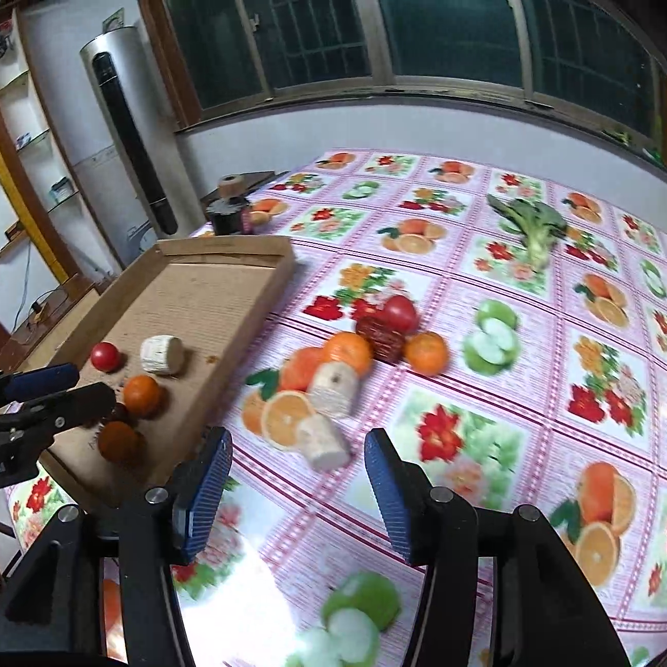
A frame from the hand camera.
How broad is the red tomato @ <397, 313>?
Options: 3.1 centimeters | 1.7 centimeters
3.1 centimeters
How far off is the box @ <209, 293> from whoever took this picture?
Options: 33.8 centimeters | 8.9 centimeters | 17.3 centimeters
33.8 centimeters
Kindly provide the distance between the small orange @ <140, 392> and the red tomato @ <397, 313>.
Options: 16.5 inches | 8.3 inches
8.3 inches
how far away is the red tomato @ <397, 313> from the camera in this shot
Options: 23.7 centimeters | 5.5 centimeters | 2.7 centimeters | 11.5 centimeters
23.7 centimeters
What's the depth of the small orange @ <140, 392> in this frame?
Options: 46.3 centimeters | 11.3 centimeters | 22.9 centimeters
22.9 centimeters
